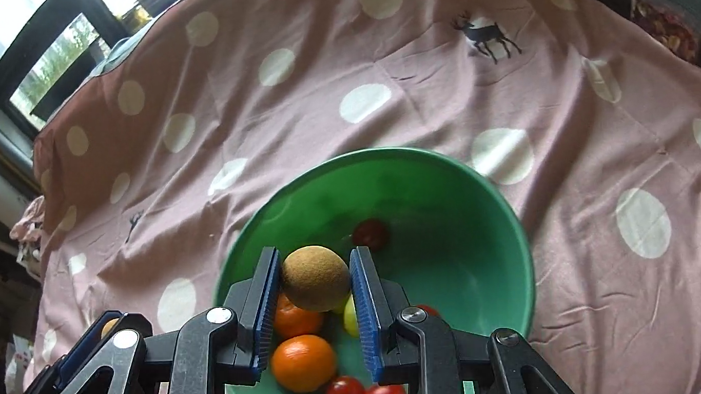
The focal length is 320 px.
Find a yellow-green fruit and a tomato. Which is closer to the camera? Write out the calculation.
Yellow-green fruit: at (313, 273), depth ~ 11.5 cm
Tomato: at (345, 391), depth ~ 17.9 cm
Comparison: 11.5 < 17.9
Answer: yellow-green fruit
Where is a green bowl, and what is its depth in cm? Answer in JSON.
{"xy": [456, 252], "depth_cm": 21.8}
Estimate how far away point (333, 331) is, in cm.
22.8
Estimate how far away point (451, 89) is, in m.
0.341
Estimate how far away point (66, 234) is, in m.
0.555
